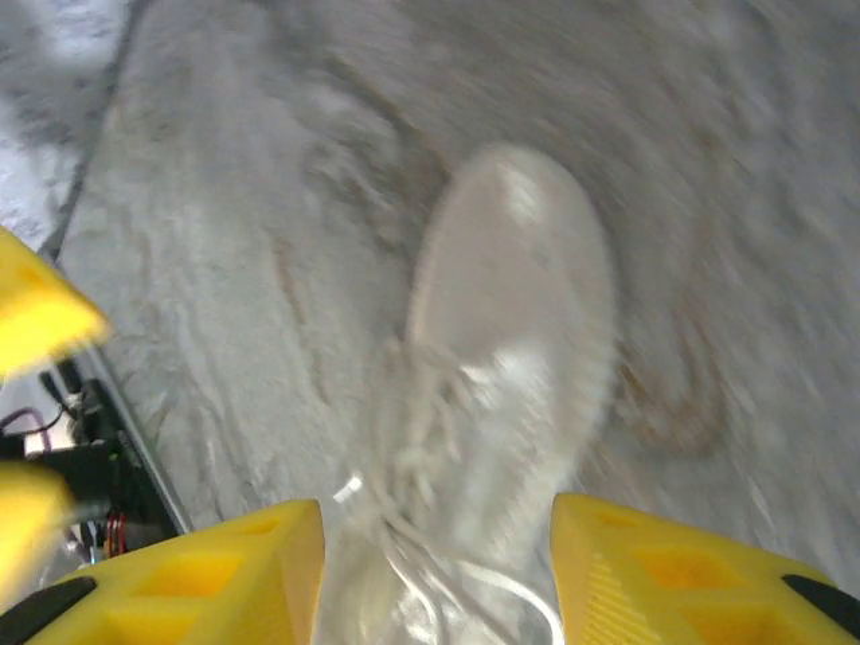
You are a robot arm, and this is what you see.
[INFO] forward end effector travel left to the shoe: 10.9 cm
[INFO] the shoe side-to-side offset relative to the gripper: Right 2.2 cm
